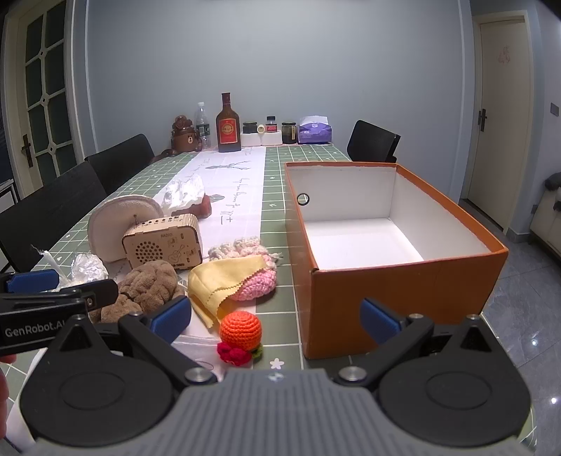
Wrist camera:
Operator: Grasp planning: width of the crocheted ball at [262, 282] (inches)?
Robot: 1.1 in.
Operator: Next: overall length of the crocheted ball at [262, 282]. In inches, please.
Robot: 2.4 in.
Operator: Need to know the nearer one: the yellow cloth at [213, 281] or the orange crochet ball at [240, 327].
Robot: The orange crochet ball.
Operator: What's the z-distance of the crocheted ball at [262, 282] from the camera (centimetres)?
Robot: 31.5 cm.
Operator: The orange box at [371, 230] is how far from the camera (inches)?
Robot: 18.2 in.
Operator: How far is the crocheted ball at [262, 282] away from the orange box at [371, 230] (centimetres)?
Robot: 25.1 cm.
